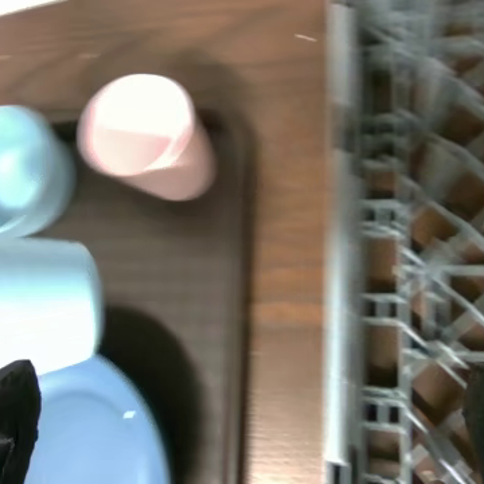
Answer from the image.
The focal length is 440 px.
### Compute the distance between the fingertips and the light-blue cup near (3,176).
Roughly 41.7 cm

